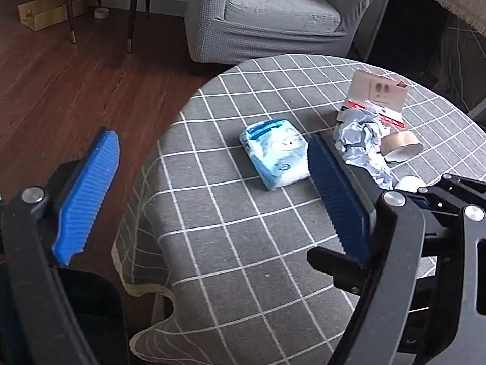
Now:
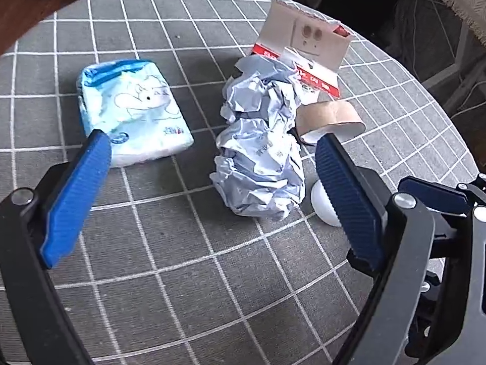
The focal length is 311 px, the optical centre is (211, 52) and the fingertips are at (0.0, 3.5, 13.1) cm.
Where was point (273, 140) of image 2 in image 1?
[372, 157]
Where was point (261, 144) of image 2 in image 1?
[365, 160]
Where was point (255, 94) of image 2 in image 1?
[356, 132]
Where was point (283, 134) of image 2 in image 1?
[376, 154]
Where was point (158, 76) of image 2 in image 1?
[292, 128]
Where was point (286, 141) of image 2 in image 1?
[379, 157]
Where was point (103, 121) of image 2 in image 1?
[266, 159]
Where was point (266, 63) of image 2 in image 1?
[359, 112]
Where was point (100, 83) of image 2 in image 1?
[258, 136]
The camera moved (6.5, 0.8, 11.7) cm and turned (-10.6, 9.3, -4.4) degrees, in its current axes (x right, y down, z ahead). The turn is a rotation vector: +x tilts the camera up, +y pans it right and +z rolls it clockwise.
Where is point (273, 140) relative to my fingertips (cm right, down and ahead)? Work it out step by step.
Same point in image 1: (372, 157)
Lens distortion: too large to triangulate
Estimated depth ≈ 16.8 cm
Right of the camera ≈ 3.5 cm
Down from the camera ≈ 5.0 cm
From the fingertips = (right, down, depth) − fingertips = (3.5, 5.0, 16.8) − (0.0, 3.5, 13.1) = (3.5, 1.5, 3.7) cm
Between the fingers? no
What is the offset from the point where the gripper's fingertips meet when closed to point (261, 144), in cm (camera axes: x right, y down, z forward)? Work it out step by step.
Same point in image 1: (365, 160)
Lens distortion: too large to triangulate
Estimated depth ≈ 16.6 cm
Right of the camera ≈ 2.8 cm
Down from the camera ≈ 5.1 cm
From the fingertips = (right, down, depth) − fingertips = (2.8, 5.1, 16.6) − (0.0, 3.5, 13.1) = (2.8, 1.6, 3.5) cm
Between the fingers? no
